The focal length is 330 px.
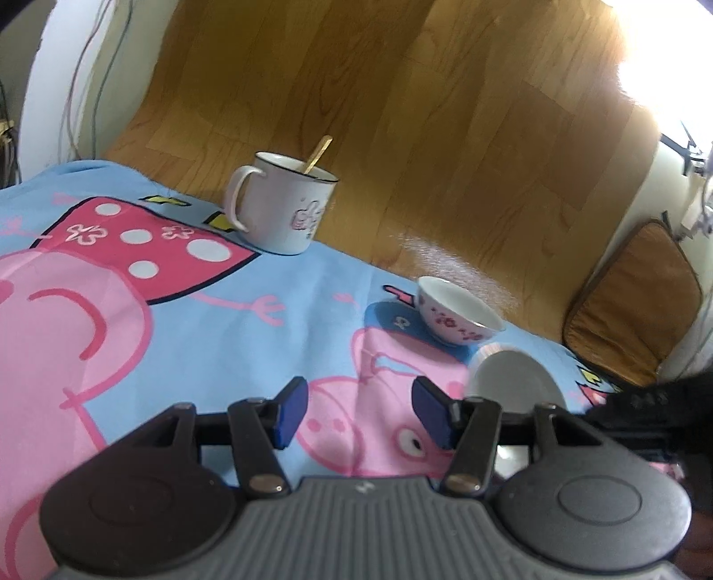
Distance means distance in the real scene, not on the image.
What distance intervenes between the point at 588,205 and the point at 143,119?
2.245 ft

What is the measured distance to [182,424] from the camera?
0.257 feet

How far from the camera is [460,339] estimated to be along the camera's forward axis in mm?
278

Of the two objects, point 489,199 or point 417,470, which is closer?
point 417,470

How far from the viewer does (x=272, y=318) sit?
0.748 feet

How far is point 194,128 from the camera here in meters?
0.368

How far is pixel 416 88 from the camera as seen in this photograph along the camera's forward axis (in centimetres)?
35.2

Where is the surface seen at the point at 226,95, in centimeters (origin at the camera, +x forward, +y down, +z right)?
(35.4, -28.6, -18.8)

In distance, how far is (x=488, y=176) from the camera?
1.328ft

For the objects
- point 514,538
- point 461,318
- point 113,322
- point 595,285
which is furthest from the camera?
point 595,285

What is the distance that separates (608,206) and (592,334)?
225mm

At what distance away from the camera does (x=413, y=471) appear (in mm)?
160

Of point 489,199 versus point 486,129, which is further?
point 489,199

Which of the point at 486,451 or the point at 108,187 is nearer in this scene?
the point at 486,451

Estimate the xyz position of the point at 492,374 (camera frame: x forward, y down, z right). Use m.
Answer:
(0.179, 0.039, 0.073)

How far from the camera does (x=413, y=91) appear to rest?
35.4cm

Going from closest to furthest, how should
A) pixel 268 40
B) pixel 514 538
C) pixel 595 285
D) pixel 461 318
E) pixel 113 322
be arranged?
pixel 514 538, pixel 113 322, pixel 461 318, pixel 268 40, pixel 595 285

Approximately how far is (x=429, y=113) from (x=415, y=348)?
300 mm

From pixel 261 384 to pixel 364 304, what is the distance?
0.479ft

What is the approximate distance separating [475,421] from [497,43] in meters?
0.456

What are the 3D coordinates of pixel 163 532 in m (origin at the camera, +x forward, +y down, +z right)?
(0.041, 0.040, -0.036)

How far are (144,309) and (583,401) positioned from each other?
0.433m

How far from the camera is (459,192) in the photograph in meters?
0.418
